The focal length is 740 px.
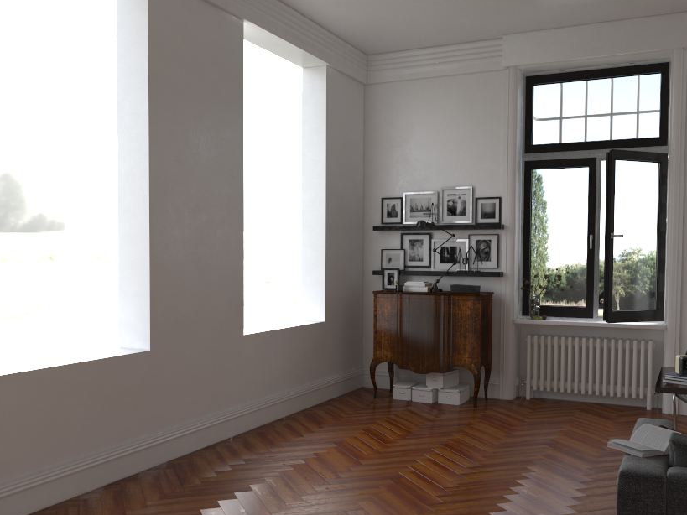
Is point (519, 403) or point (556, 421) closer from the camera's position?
point (556, 421)

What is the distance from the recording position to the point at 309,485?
5.08 m

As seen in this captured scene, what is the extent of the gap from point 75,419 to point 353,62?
5.39 metres

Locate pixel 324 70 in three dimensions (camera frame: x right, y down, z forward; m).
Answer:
(-0.21, -2.02, 8.14)

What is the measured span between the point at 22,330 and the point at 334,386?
1405 cm

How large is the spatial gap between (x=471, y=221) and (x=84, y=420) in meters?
4.99

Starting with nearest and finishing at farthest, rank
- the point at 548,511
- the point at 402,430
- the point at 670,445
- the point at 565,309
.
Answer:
the point at 670,445 → the point at 548,511 → the point at 402,430 → the point at 565,309

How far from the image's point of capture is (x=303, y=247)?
8.25 meters

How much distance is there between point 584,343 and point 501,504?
3.76 metres

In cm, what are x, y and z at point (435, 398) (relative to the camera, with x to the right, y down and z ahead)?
(101, 155, 811)

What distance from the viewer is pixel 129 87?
18.3ft

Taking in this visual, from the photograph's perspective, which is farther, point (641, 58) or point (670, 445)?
point (641, 58)

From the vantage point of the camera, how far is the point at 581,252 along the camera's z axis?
8234 millimetres

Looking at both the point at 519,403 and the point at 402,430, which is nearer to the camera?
the point at 402,430

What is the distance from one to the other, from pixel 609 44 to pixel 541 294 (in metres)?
2.72

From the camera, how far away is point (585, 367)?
8.10 m

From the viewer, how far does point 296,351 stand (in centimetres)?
754

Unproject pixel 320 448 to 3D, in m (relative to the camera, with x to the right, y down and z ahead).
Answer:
(-0.19, 1.58, 6.08)

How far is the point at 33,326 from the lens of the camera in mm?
20737

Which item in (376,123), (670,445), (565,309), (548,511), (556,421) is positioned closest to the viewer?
(670,445)

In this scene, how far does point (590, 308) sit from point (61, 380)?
568 cm

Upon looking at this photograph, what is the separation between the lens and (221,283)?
20.8ft

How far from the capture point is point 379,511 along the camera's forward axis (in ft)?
15.0
